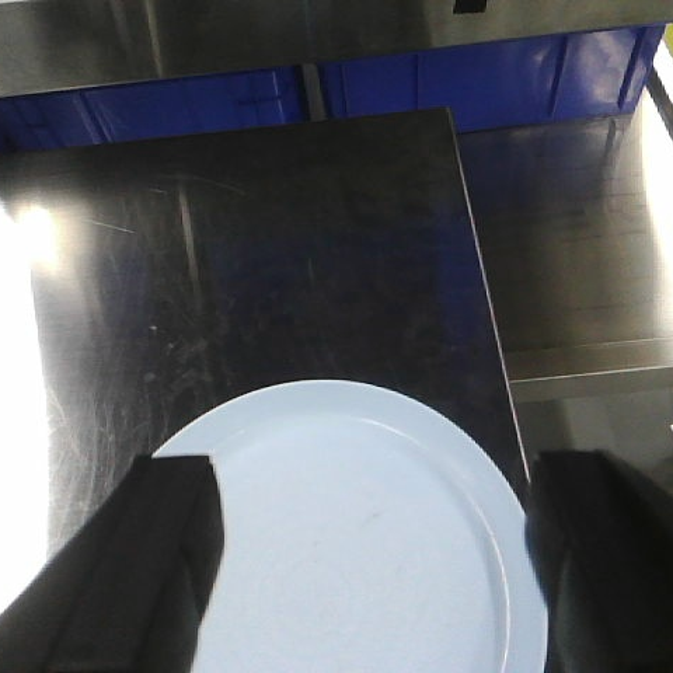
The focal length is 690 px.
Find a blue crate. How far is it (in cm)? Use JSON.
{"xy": [537, 80], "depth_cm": 94.2}
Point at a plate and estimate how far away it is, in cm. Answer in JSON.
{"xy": [376, 554], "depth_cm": 29.6}
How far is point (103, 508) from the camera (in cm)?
9.9
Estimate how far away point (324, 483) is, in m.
0.316
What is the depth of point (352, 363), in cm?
35.6
